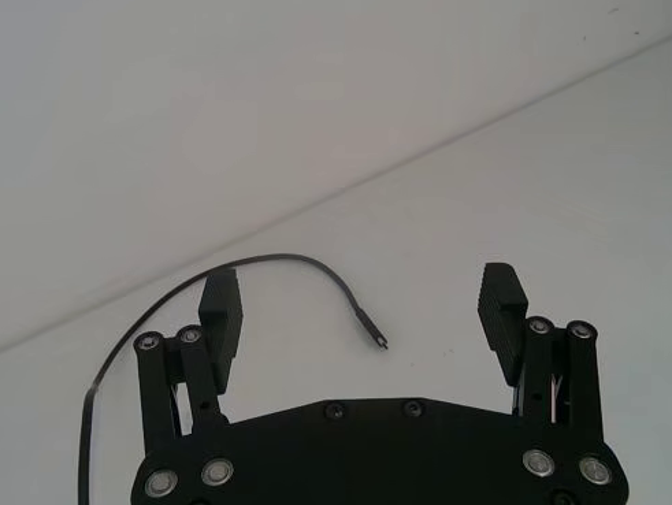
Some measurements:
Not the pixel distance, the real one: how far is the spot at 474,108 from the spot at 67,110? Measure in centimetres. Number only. 49.6
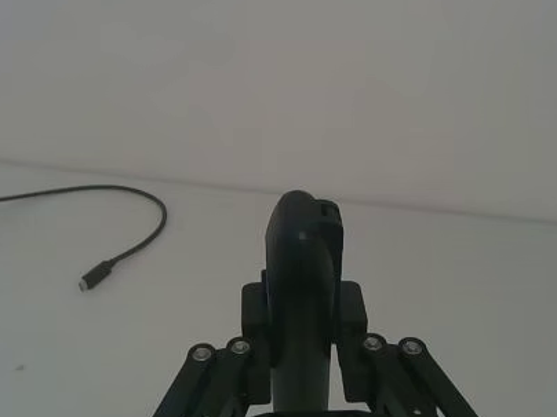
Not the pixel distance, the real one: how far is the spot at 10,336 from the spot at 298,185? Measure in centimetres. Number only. 36.3
